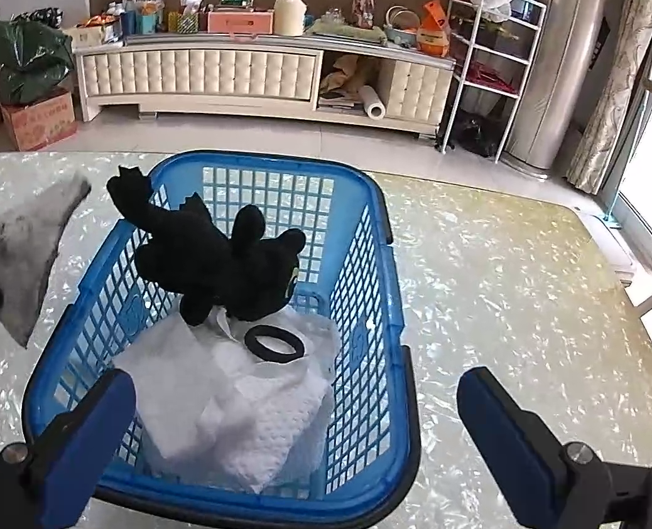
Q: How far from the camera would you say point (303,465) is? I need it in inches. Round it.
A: Maybe 9 in.
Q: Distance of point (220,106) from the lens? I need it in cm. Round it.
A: Estimated at 154 cm.
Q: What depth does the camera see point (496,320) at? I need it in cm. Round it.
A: 38 cm from the camera.
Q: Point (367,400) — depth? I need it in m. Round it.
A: It's about 0.21 m away.
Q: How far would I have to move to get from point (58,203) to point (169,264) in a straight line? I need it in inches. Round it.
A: About 4 in, straight-line.
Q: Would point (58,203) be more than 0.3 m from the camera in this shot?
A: no
